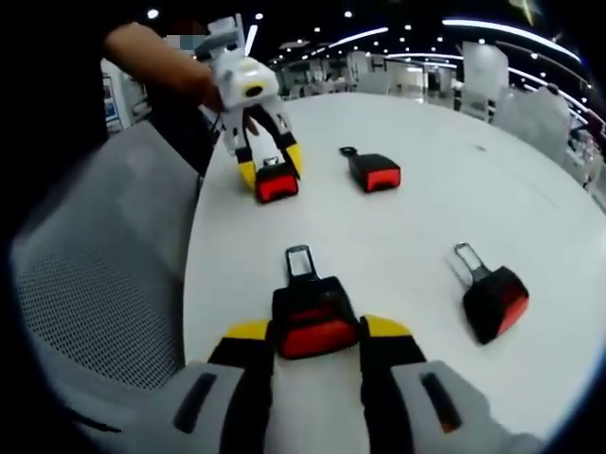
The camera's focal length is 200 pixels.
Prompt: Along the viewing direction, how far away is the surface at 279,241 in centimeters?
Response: 19.4 cm.

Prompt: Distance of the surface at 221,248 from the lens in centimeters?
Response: 19.9 cm.

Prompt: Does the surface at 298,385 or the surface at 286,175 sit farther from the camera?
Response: The surface at 286,175.

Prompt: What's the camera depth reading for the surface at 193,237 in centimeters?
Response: 22.2 cm.

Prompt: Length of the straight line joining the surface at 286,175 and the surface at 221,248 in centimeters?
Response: 11.6 cm.

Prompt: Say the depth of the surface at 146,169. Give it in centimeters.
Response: 21.7 cm.

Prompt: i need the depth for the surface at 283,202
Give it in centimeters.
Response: 24.3 cm.

